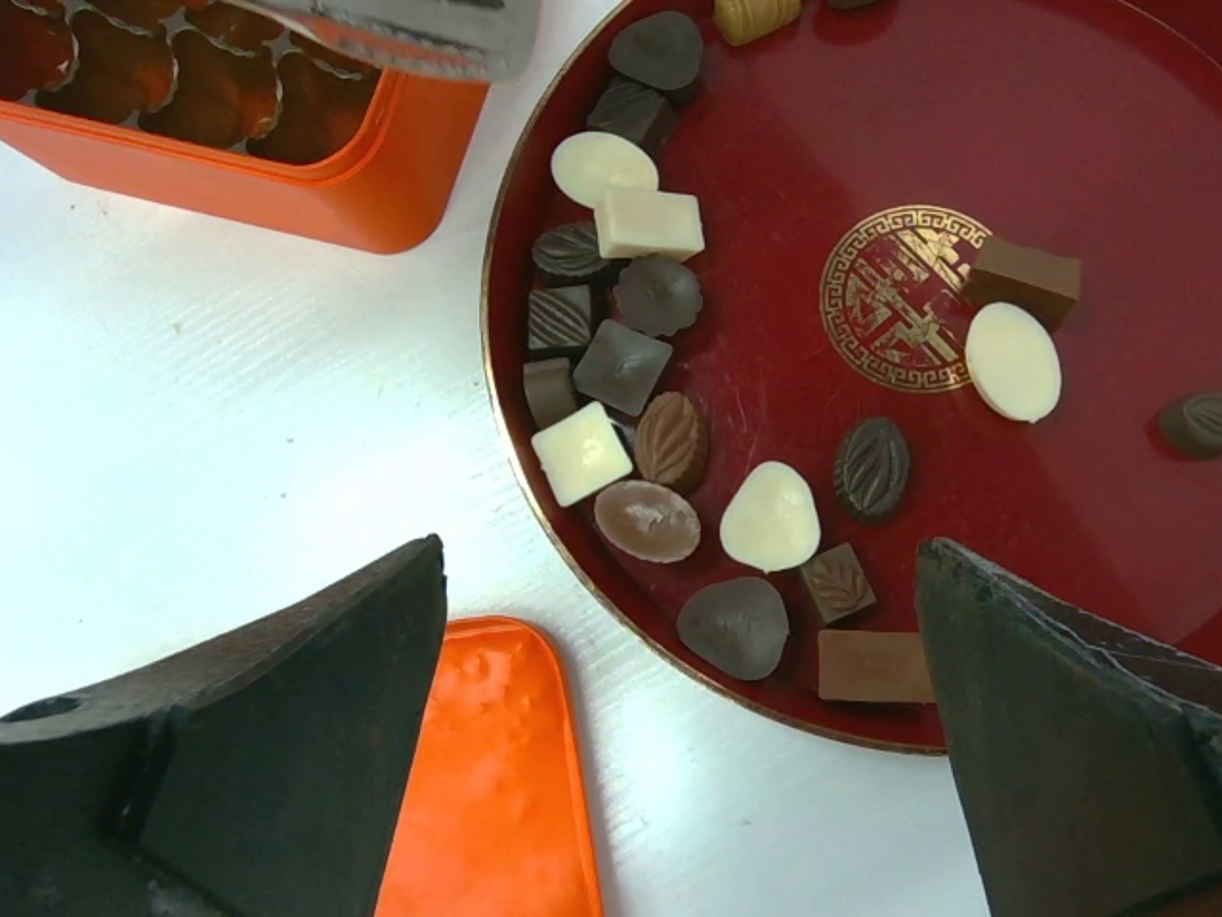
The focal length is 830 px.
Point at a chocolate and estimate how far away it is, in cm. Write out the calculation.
Position in the image: (732, 619)
Edge pixels: (696, 594), (782, 651)
Apparent span = √((782 - 696)² + (651 - 594)²) = 103 px
True span ≈ 3.2 cm
Distance = focal length · true span / apparent span = 830 · 3.2 / 103 = 25.8 cm
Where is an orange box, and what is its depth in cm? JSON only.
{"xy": [365, 199], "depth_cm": 28.2}
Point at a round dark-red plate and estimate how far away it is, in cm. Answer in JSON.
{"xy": [1146, 134], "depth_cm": 29.4}
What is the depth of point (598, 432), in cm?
27.5
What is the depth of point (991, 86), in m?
0.303
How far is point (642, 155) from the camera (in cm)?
29.3
